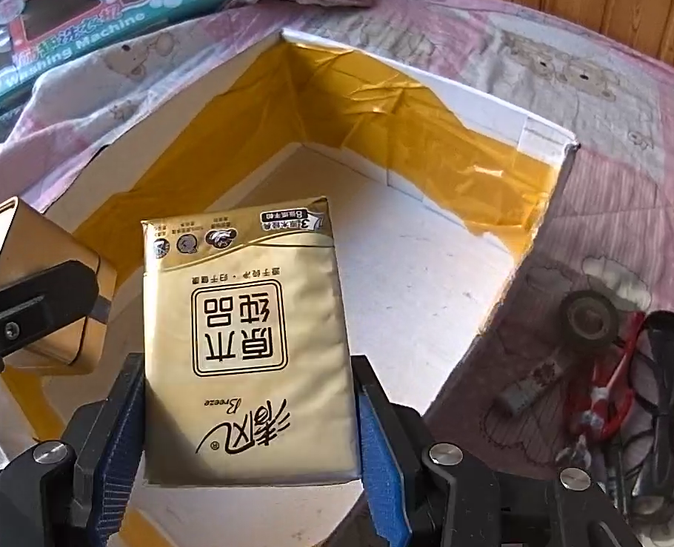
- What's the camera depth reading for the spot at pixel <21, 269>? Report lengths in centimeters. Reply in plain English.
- 11.7 centimetres.
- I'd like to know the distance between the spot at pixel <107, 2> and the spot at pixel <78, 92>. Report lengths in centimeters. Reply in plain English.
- Best guess: 15.3 centimetres.
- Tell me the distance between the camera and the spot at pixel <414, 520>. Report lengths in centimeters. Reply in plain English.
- It's about 7.1 centimetres away.
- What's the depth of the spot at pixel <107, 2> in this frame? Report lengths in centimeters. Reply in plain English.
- Somewhere near 47.1 centimetres.
